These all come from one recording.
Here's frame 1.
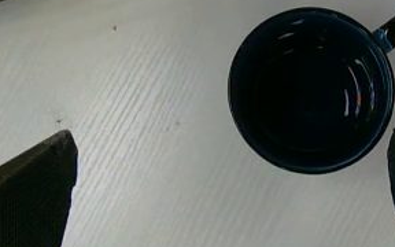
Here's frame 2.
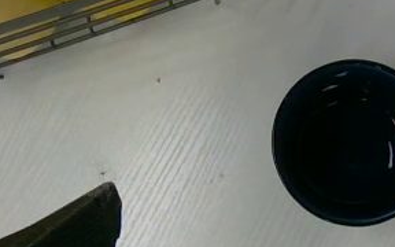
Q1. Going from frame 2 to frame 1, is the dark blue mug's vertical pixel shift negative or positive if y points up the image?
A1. Positive.

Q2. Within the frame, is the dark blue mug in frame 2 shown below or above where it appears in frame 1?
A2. Below.

